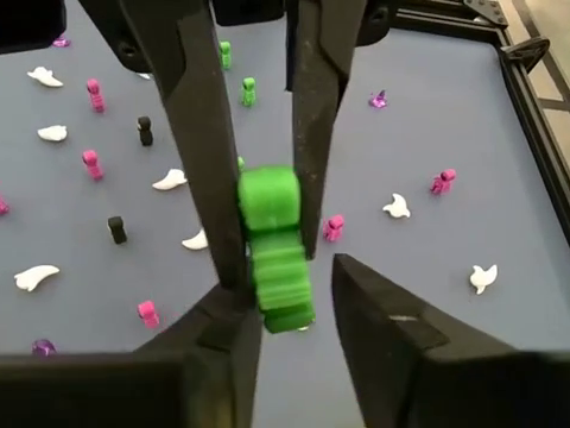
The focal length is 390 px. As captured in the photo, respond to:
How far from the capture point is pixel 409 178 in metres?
0.44

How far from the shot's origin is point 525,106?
20.49 inches

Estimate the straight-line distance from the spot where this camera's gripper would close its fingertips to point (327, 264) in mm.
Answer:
260

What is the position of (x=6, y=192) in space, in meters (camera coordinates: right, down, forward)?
(-0.262, -0.021, 0.343)

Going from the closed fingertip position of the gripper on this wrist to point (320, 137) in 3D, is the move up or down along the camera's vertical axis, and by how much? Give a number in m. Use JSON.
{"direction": "up", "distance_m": 0.033}

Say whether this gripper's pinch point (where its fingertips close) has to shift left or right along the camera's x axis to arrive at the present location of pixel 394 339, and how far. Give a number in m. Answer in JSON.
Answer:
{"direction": "right", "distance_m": 0.017}

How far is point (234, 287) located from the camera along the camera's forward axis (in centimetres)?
8.3

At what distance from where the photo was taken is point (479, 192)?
0.45 meters

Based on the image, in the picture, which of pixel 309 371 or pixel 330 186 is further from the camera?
pixel 330 186

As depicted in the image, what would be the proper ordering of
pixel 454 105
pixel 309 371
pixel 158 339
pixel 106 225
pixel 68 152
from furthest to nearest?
pixel 454 105 > pixel 68 152 > pixel 106 225 > pixel 309 371 > pixel 158 339

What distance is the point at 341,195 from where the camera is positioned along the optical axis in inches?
16.13

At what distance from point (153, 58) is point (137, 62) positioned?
0.04m

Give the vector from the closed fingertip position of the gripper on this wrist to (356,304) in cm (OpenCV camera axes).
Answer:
(1.3, 0.1, -2.4)

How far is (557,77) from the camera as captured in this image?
2237mm

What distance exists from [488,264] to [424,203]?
0.09m

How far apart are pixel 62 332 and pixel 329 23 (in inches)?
12.37

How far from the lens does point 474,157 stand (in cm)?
47.3

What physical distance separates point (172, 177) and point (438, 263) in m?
0.27

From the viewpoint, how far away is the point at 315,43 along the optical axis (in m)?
0.07

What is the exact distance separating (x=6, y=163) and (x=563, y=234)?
0.58 meters

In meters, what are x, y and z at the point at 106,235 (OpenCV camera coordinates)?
(-0.162, 0.020, 0.339)

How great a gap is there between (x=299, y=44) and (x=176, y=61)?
0.02 metres

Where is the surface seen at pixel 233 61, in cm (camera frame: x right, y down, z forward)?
(-6.6, -19.4, 48.8)

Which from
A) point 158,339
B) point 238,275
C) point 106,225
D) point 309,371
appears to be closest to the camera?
point 158,339

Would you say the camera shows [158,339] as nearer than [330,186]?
Yes

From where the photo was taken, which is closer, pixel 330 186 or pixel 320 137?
pixel 320 137

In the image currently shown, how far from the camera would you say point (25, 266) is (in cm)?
31.3
